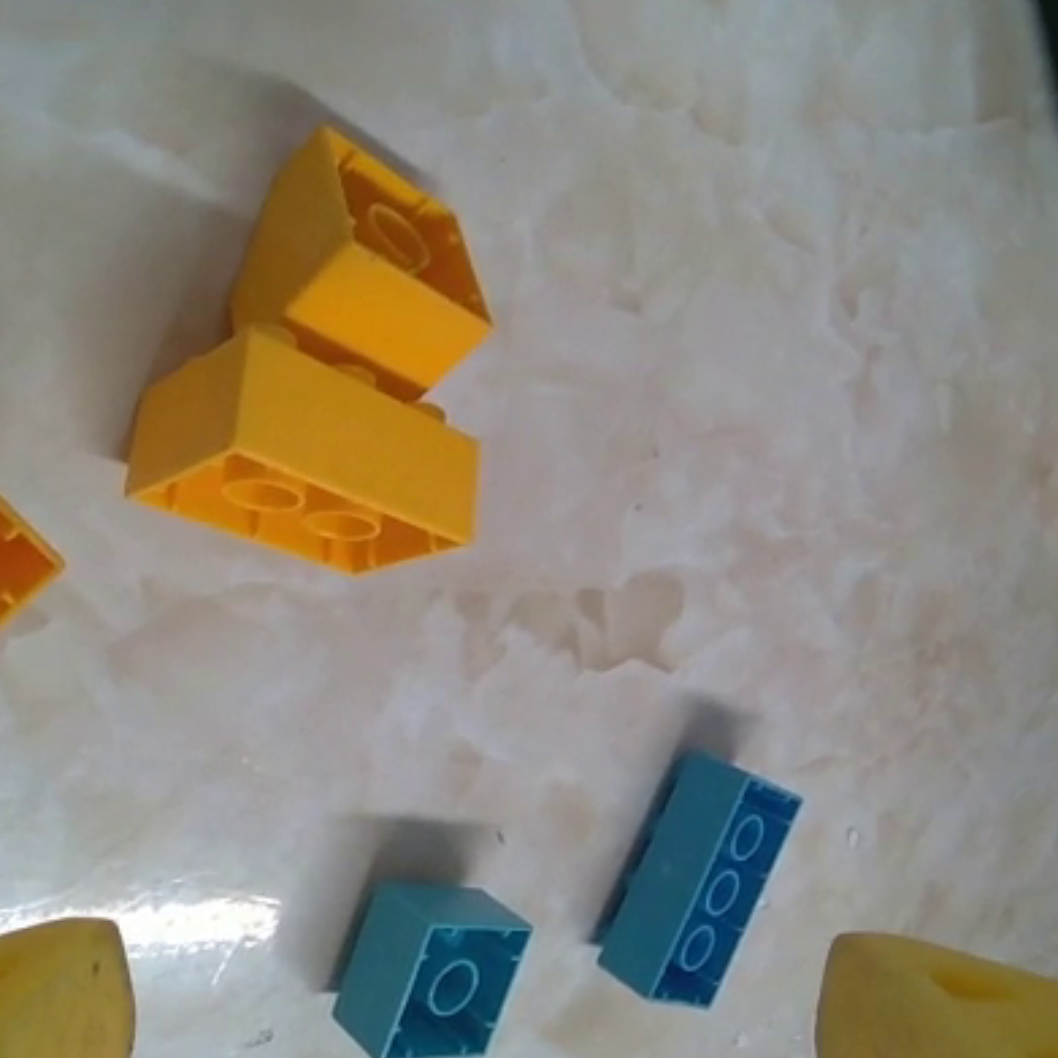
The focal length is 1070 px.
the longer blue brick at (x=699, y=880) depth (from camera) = 272 mm
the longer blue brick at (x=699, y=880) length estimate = 63 mm
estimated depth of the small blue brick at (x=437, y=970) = 223 mm
